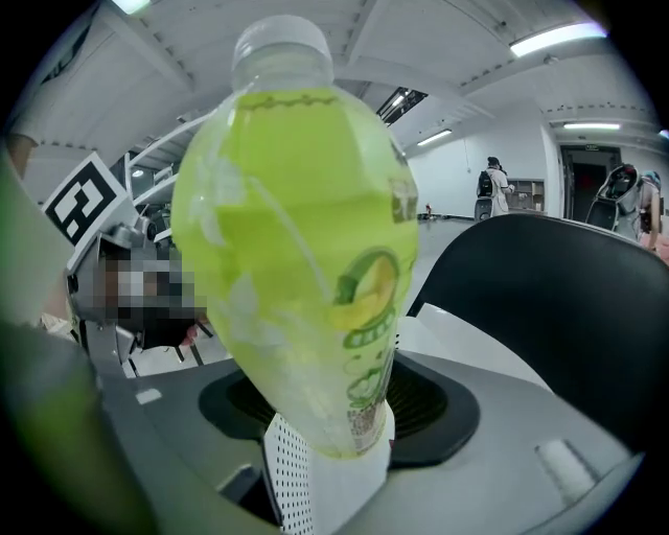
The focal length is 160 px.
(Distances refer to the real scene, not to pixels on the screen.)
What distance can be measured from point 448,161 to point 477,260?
5.053 metres

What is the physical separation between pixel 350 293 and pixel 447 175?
5248 millimetres

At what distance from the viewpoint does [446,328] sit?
9.31 inches

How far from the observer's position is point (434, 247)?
7.605 feet

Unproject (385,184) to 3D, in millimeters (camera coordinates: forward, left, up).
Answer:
(53, -19, 33)

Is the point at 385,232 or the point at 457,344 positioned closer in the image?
the point at 385,232

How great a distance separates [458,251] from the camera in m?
0.232

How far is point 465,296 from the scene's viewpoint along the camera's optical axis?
20.8 centimetres

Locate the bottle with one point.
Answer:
(304, 261)

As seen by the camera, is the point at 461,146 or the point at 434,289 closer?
the point at 434,289

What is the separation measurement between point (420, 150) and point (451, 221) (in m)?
2.486

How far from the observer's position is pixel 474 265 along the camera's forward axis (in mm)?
201

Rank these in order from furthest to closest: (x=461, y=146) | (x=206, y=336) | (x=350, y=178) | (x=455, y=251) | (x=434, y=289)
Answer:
(x=461, y=146)
(x=206, y=336)
(x=434, y=289)
(x=455, y=251)
(x=350, y=178)

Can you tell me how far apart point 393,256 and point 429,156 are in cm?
573.9

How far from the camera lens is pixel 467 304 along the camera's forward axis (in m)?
0.203

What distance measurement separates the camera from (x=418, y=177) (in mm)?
4361

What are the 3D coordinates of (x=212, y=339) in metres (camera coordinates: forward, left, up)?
(1.147, 1.096, -0.602)

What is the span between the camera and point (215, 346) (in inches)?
41.86
